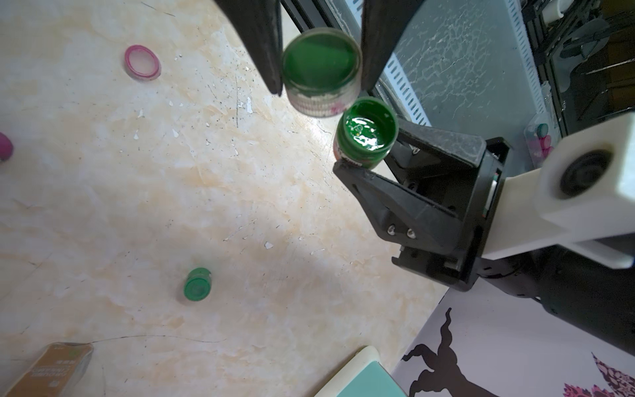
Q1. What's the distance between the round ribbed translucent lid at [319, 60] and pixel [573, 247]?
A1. about 126 mm

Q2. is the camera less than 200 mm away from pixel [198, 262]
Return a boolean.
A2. false

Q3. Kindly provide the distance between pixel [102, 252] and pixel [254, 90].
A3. about 285 mm

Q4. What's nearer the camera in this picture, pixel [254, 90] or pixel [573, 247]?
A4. pixel [573, 247]

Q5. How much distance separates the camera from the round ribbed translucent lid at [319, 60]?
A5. about 86 mm

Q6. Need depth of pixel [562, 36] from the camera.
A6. about 602 mm

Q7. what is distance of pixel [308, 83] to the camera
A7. about 85 mm

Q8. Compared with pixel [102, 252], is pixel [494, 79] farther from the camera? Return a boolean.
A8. true

